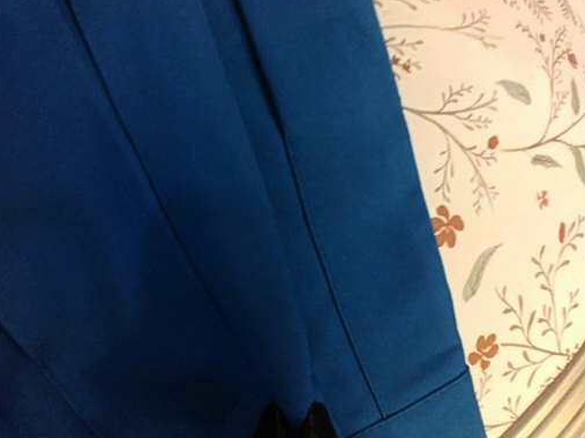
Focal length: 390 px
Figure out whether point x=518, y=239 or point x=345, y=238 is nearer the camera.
Point x=345, y=238
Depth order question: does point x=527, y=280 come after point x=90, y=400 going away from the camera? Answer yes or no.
Yes
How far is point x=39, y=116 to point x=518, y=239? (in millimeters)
194 millimeters
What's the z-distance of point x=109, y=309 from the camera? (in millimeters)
100 millimeters
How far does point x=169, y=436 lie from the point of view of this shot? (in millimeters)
104 millimeters
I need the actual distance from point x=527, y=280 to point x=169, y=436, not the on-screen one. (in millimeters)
168 millimeters
